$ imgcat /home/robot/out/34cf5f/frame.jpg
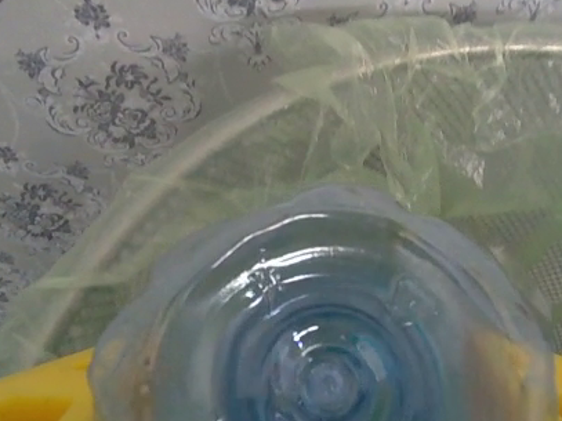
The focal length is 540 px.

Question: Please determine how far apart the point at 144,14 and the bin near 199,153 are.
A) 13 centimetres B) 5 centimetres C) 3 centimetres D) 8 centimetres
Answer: D

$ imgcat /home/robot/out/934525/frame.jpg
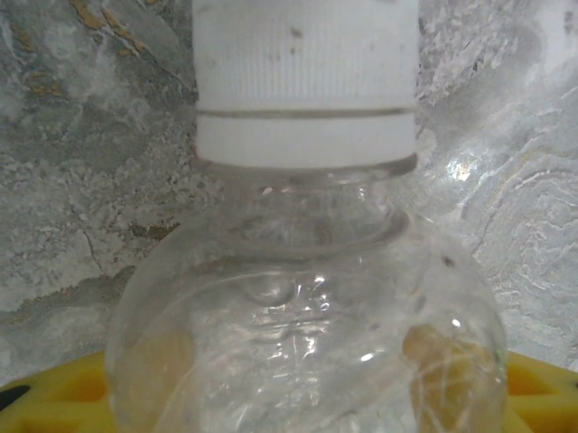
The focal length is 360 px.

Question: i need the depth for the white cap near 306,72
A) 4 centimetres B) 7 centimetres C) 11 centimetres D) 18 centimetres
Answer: B

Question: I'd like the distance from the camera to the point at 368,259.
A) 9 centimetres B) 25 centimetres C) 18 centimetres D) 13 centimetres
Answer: A

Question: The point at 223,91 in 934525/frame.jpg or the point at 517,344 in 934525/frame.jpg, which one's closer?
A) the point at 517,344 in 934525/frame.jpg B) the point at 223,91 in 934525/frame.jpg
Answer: B

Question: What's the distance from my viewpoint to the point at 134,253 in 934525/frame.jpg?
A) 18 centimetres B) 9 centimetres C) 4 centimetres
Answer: B

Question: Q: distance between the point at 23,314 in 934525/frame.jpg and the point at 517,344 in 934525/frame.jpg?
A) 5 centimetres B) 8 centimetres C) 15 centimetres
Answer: C

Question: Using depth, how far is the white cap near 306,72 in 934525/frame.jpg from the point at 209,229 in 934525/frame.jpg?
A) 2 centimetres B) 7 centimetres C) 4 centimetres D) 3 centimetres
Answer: C

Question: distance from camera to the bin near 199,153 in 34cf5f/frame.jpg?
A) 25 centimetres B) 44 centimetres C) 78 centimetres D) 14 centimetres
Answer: D

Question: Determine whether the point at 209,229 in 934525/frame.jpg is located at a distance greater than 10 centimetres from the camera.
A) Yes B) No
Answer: B

